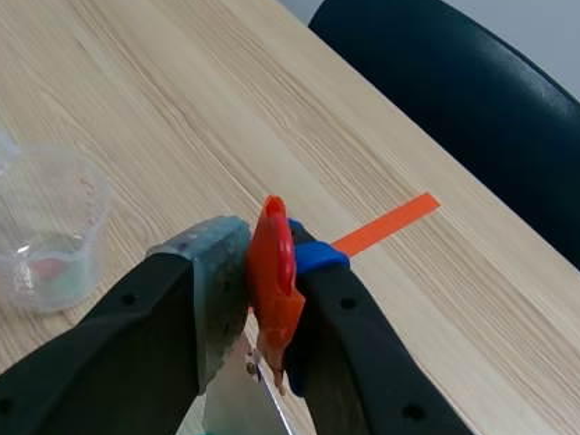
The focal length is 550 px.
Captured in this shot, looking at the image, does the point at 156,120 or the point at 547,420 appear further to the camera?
the point at 156,120

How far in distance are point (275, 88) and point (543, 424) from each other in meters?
0.40

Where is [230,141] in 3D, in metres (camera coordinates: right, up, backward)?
(-0.057, 0.073, -0.527)

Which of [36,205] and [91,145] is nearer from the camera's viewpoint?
[36,205]

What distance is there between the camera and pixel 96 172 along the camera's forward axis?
374mm

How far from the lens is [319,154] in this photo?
537mm

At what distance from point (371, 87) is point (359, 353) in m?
0.57

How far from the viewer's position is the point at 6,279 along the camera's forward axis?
347mm

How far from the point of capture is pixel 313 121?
22.18 inches

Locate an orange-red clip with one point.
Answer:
[273, 268]

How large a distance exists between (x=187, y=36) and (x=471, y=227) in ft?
1.22

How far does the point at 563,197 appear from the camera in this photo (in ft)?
1.72

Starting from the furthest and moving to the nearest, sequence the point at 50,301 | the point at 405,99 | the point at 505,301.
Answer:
the point at 405,99, the point at 505,301, the point at 50,301

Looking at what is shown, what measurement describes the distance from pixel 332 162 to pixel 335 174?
0.055 ft

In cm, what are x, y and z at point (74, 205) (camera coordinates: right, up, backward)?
(-16.2, 0.9, -41.5)

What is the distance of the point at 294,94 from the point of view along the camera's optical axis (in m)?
0.59

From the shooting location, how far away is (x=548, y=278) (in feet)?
1.59

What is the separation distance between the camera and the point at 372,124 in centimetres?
57.5
